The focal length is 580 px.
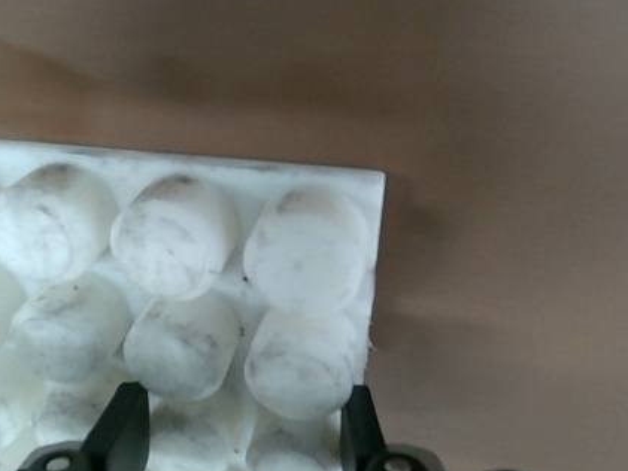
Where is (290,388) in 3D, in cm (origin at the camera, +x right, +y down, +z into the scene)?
(-0.6, 3.5, 13.7)

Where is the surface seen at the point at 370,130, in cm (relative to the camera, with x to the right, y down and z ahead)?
(1.3, -2.5, 13.5)

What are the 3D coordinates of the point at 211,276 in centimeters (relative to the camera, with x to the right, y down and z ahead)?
(-2.4, 0.9, 13.4)

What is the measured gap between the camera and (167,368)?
5.52 inches

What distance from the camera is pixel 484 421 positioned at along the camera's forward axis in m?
0.17

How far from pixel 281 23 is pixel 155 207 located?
0.163 ft

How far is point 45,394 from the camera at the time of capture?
0.513ft

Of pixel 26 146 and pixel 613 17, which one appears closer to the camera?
pixel 613 17

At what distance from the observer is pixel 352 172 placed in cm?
13.4

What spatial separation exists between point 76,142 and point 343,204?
71 millimetres

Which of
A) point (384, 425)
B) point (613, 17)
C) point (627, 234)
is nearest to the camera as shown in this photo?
point (613, 17)

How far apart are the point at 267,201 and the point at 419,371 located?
67 mm

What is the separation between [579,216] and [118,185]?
4.38 inches

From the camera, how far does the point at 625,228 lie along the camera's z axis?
5.47 inches

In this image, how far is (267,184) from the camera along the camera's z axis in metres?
0.14

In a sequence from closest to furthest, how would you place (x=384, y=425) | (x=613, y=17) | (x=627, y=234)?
1. (x=613, y=17)
2. (x=627, y=234)
3. (x=384, y=425)

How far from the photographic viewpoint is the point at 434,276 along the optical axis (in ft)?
0.49

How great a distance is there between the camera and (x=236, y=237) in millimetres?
140

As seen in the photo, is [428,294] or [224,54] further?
[428,294]

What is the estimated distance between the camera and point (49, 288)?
0.15 m

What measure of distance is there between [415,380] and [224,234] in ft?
0.24

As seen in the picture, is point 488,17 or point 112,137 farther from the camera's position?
point 112,137
